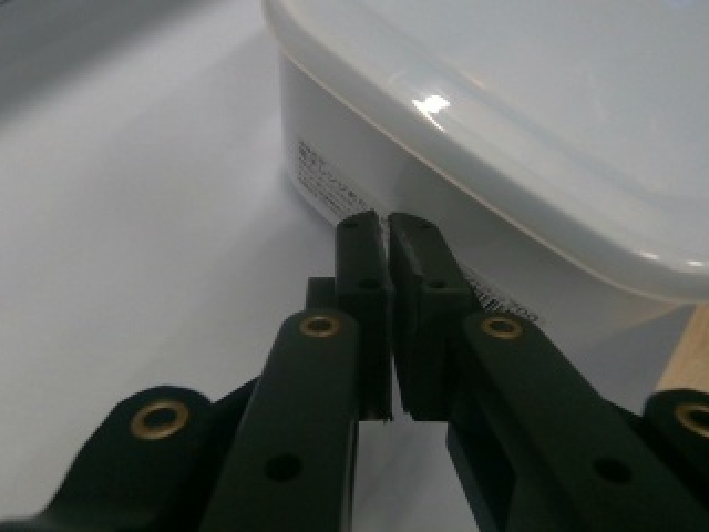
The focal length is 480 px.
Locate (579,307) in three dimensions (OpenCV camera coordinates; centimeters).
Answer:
(4.4, 0.8, 9.4)

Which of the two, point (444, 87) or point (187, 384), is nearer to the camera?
point (444, 87)

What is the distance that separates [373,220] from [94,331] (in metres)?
0.075

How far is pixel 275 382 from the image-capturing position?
65 mm

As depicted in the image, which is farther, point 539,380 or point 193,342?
point 193,342

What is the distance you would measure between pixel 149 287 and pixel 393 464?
77 millimetres

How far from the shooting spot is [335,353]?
71mm

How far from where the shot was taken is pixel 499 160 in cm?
7.8

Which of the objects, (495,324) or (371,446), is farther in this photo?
(371,446)

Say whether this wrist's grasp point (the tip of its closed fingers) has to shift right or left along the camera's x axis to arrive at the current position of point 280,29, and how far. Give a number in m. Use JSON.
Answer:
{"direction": "left", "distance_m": 0.023}

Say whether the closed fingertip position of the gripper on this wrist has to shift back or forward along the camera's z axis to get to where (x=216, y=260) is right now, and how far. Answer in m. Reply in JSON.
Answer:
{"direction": "forward", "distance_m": 0.021}

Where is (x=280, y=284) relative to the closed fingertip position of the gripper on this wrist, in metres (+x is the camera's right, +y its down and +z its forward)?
(-0.029, 0.003, 0.021)

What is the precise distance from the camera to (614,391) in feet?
0.409

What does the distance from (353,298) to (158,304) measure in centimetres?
6.6

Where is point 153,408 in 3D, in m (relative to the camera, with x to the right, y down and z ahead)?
(-0.026, 0.019, 0.062)

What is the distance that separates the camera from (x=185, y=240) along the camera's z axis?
135mm

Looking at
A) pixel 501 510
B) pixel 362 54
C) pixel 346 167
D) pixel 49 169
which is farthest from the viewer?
pixel 49 169

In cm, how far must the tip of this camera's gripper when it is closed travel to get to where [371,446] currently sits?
4.2

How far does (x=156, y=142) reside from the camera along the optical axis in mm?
149

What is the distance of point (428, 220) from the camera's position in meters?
0.104

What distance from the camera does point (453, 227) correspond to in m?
0.100

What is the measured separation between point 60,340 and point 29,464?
29 millimetres

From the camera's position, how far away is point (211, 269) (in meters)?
0.132

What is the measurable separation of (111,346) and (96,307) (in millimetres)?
12

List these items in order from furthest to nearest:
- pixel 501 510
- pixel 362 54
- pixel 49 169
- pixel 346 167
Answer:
1. pixel 49 169
2. pixel 346 167
3. pixel 362 54
4. pixel 501 510

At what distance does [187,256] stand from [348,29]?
76 mm

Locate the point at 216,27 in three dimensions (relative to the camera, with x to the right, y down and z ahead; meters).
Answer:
(-0.051, -0.087, 0.175)
